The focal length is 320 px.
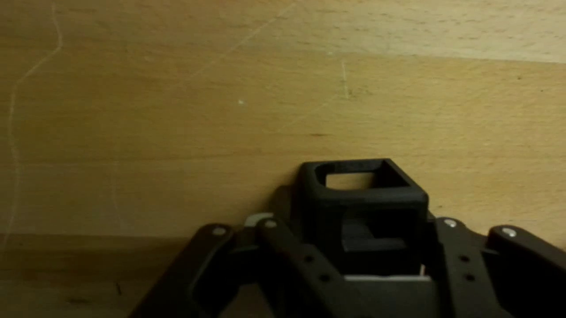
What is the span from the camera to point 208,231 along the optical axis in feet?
0.380

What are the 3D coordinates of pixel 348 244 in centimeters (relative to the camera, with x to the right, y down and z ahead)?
(2.6, 3.4, 13.2)

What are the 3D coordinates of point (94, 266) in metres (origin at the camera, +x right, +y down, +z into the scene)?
(-0.099, 0.055, 0.169)

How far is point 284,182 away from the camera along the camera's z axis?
159 millimetres

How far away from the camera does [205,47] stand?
0.138 m

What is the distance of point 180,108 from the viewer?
0.145 meters

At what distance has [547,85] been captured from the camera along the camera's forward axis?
14.9cm

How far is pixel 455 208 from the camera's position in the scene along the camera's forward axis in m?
0.168

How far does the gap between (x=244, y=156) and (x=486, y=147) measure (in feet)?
0.384

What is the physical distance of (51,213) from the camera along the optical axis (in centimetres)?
15.9

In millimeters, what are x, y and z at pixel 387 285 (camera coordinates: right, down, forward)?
(30, 36, 94)

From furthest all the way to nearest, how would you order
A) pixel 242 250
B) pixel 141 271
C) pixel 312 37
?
pixel 141 271, pixel 312 37, pixel 242 250

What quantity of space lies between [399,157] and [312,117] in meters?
0.047

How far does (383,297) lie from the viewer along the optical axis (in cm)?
8.9

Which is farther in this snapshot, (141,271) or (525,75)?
(141,271)

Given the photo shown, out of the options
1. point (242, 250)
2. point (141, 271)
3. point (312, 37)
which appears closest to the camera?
point (242, 250)

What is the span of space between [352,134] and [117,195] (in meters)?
0.117

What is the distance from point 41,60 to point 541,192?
9.58 inches

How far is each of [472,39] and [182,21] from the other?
0.407 feet

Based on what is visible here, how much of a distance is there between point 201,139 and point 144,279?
8.5 centimetres

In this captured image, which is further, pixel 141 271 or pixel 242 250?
pixel 141 271

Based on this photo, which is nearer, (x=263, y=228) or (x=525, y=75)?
(x=263, y=228)

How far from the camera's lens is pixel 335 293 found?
0.079 meters
